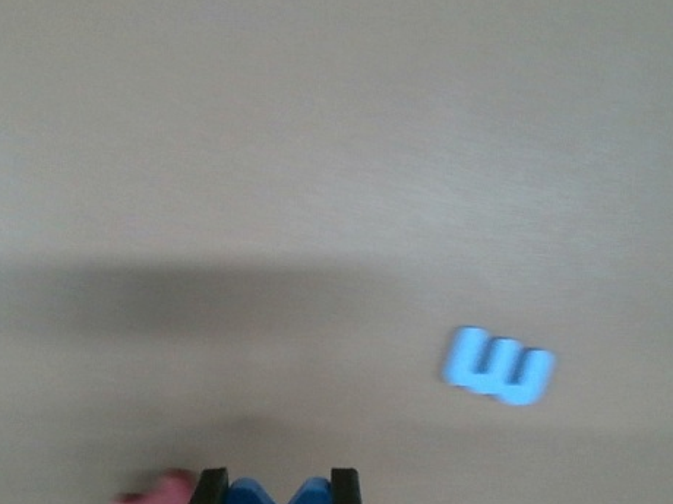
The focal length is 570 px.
Point column 359, row 268 has a depth from the camera of 0.216 meters.
Seen from the camera, point column 640, row 206 lies at a depth of 0.217 meters.
The distance from the camera to point column 515, row 376 is 0.215 meters.
Point column 328, row 59 appears at a camera distance of 0.215 meters.
Point column 110, row 130 is at a depth of 0.215 meters.
Judging by eye, point column 452, row 190 is 0.216 meters from the camera.
Measured point to point, point column 452, row 190 and point column 359, row 268 are 0.045 meters apart.
